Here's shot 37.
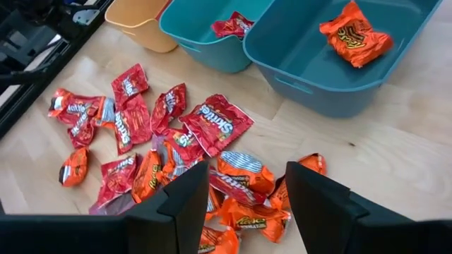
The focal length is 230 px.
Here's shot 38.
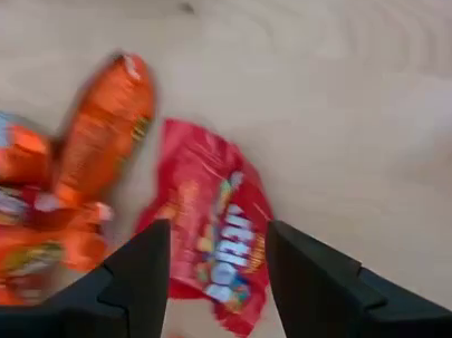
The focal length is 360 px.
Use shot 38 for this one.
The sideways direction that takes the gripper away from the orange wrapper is right.
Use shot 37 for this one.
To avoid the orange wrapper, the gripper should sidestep left.
